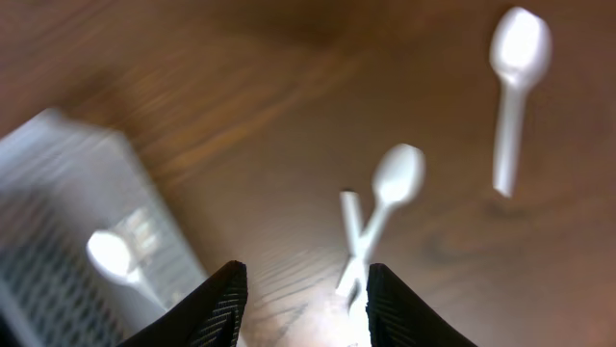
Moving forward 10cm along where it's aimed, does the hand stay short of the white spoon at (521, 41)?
yep
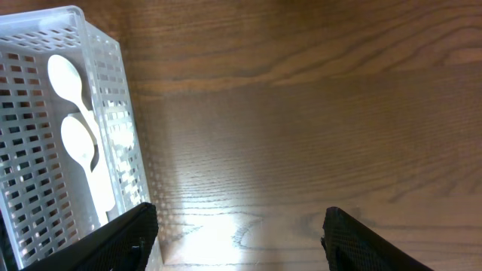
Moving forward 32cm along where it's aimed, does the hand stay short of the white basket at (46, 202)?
nope
